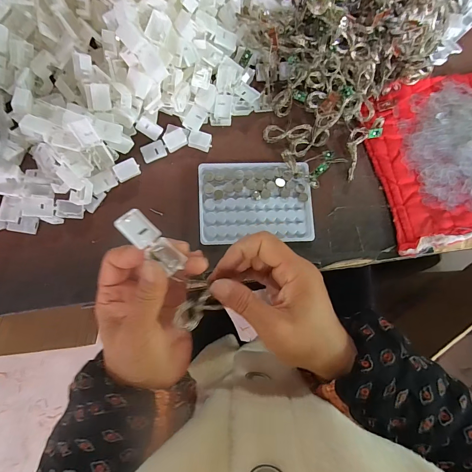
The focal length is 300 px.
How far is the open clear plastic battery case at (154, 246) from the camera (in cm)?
22.4
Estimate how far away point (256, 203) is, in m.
0.344
